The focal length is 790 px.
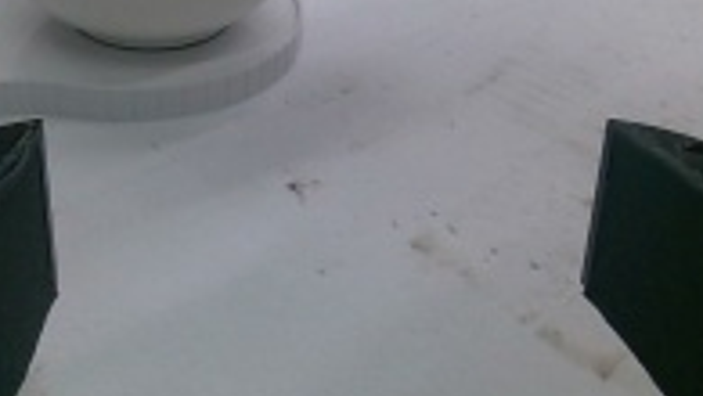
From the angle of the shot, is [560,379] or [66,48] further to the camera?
[66,48]

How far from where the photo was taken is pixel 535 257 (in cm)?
28.5

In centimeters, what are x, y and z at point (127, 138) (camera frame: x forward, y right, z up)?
(30.0, -8.8, 2.3)

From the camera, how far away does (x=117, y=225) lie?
0.861 ft

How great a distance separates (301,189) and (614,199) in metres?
0.195

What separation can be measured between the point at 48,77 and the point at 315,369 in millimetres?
165

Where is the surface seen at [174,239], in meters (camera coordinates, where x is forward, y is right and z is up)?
(0.261, -0.060, -0.014)

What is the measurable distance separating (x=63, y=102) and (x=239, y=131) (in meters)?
0.072

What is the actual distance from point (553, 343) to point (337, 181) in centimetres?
9.6

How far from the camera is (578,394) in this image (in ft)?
0.787

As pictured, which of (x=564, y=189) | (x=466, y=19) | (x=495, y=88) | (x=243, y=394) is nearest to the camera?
(x=243, y=394)

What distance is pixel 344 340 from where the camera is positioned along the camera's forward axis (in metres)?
0.241

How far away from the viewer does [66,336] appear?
0.223m

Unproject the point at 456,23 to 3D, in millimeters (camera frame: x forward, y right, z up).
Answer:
(421, 54, 93)

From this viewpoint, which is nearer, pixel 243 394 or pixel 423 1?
pixel 243 394

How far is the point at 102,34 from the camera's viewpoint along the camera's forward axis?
0.310 meters

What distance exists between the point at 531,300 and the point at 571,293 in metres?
0.016

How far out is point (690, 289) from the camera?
92mm

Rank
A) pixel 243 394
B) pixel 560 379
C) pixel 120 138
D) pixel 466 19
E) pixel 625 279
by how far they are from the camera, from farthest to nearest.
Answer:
pixel 466 19 > pixel 120 138 > pixel 560 379 > pixel 243 394 > pixel 625 279

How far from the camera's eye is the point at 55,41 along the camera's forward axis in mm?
323

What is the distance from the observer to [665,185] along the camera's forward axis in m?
0.096

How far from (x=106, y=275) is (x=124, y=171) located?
0.054 metres

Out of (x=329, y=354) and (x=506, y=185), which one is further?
(x=506, y=185)
